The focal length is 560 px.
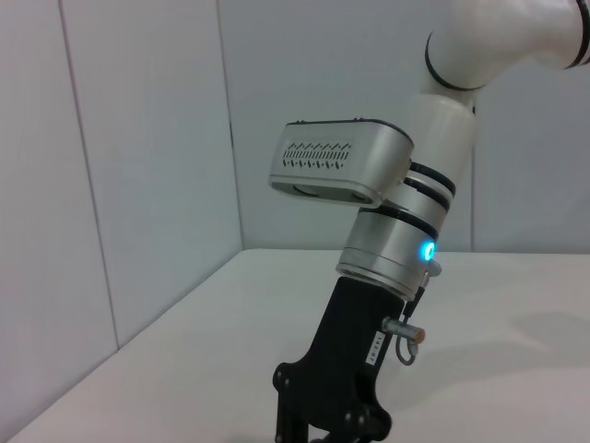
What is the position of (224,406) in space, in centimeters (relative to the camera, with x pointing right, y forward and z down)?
(-6.1, 53.1, 17.2)

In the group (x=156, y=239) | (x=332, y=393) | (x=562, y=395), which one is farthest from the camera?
(x=156, y=239)

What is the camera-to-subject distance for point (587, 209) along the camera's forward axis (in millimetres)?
843

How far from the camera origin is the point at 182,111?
2.616 feet

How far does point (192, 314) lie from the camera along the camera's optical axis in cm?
74.1

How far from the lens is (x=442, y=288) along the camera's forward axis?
2.516 ft

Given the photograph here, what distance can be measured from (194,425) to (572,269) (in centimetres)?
58.3

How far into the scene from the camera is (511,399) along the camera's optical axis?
51.2 cm

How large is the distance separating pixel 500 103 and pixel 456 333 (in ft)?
1.241

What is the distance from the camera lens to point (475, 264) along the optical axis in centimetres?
84.8

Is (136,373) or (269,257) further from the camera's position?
(269,257)

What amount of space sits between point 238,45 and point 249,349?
1.688 feet

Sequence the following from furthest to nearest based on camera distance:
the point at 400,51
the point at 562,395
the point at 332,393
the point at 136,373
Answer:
the point at 400,51, the point at 136,373, the point at 562,395, the point at 332,393

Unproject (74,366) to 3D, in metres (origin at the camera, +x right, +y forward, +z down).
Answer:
(-0.223, 0.588, 0.148)

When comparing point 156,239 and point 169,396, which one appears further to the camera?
point 156,239

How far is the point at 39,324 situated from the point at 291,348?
26.2 cm

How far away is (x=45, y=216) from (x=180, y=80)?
320 mm

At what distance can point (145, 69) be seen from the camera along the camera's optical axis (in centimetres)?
70.6

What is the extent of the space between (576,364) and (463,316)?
5.71 inches

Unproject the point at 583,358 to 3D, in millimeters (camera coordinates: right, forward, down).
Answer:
(296, 571, 135)

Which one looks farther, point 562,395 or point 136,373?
point 136,373

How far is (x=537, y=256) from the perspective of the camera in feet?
2.837

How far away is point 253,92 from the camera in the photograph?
3.051ft
